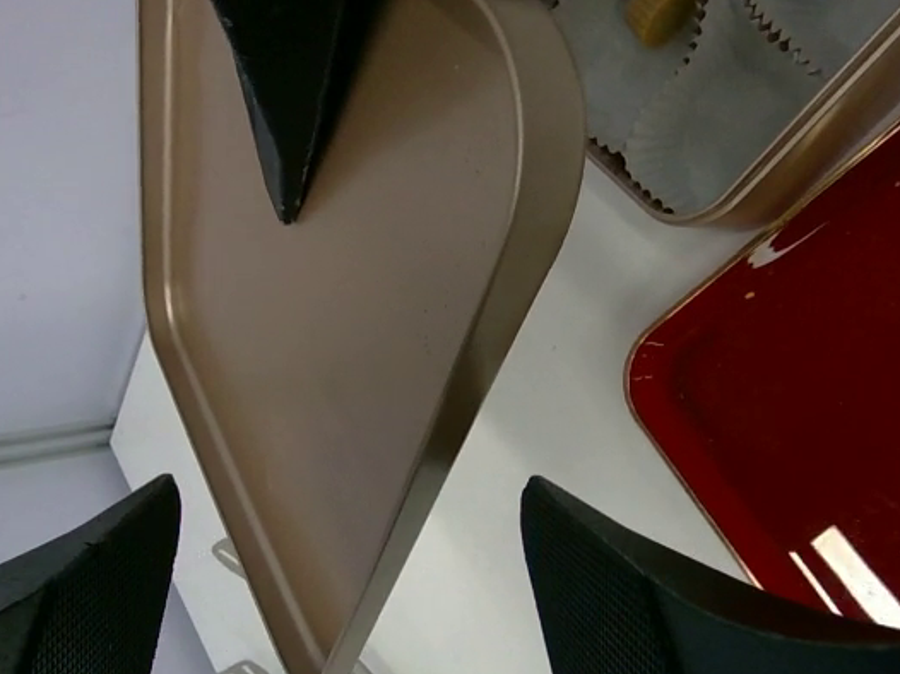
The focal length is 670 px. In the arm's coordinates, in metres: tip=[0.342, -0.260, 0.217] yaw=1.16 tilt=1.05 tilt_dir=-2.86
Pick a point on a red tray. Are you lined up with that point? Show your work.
Red tray: at (769, 387)
Where the gripper would land if it went straight down: (377, 485)
Error right in the picture ≈ 0.024 m
Error up in the picture ≈ 0.010 m
Picture right, in the arm's axes = (cos(yaw), sin(yaw)) = (cos(1.16), sin(1.16)) = (0.399, 0.917)
Picture up, in the arm's axes = (-sin(yaw), cos(yaw)) = (-0.917, 0.399)
Move = error right · picture right + error up · picture up = 0.024 · (0.399, 0.917) + 0.010 · (-0.917, 0.399) = (0.000, 0.026) m
Goal = tip + move = (0.342, -0.260) + (0.000, 0.026) = (0.342, -0.234) m
Length of the move = √(0.000² + 0.026²) = 0.026 m
Lined up (within 0.02 m)? 0.026 ≥ 0.02, so no
